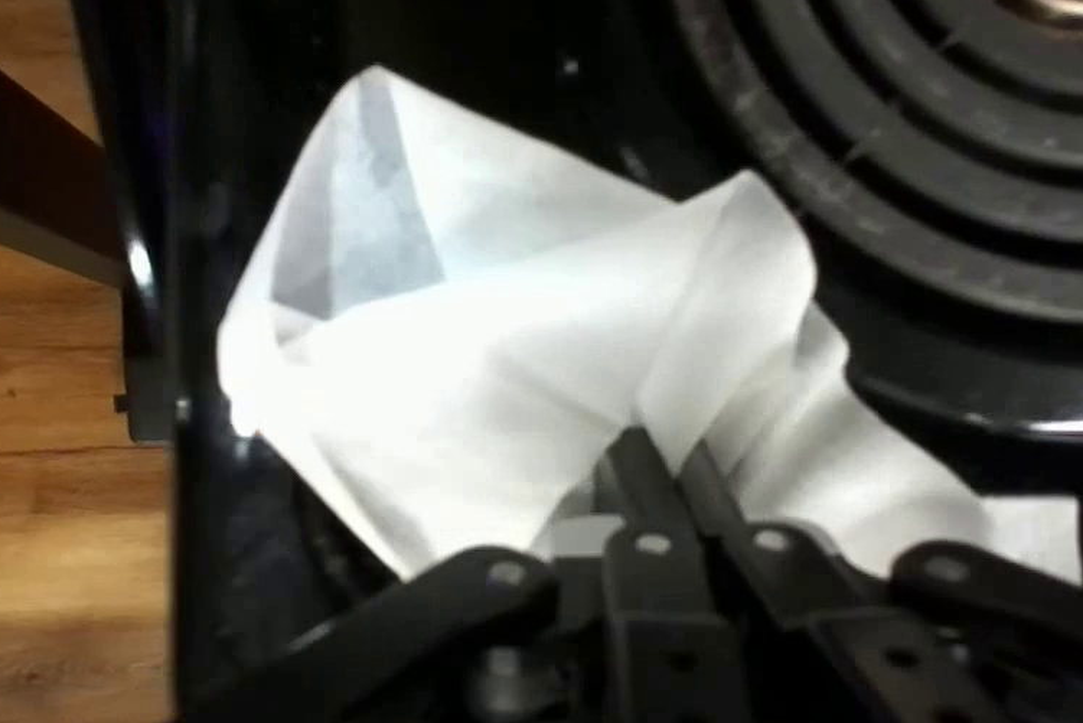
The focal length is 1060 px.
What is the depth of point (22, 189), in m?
0.610
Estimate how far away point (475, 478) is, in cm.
16.9
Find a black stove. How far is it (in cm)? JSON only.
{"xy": [1036, 74], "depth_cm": 16.6}
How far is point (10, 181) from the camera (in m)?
0.593
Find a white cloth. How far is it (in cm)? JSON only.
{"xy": [498, 309], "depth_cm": 16.9}
